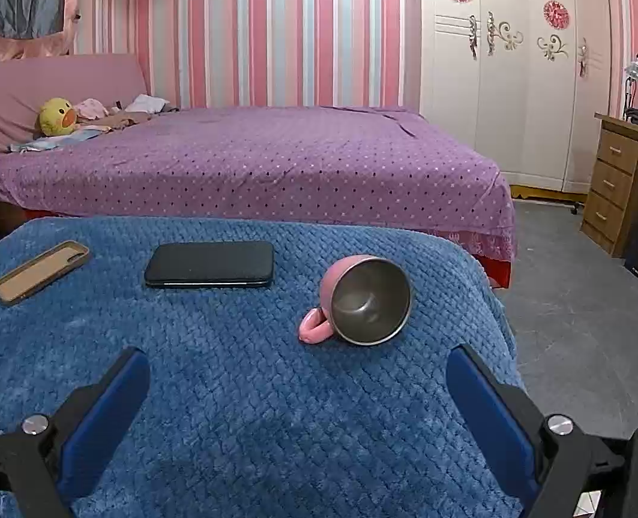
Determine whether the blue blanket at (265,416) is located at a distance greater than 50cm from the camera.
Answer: no
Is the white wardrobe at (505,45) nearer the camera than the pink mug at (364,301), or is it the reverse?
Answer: pink mug
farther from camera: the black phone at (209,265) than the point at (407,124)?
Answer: no
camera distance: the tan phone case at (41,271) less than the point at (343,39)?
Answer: yes
